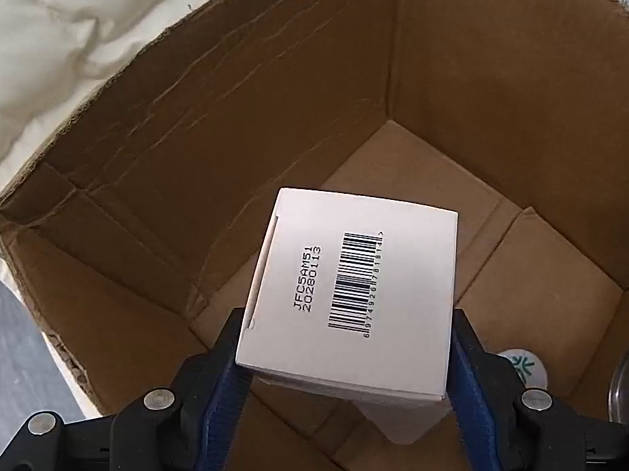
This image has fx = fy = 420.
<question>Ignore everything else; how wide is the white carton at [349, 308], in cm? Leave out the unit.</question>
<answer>5.0</answer>
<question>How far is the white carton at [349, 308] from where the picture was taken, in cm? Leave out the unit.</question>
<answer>9.7</answer>
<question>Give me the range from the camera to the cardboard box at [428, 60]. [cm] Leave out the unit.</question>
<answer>29.9</answer>
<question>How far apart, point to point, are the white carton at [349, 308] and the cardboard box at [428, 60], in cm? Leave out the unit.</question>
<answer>25.3</answer>
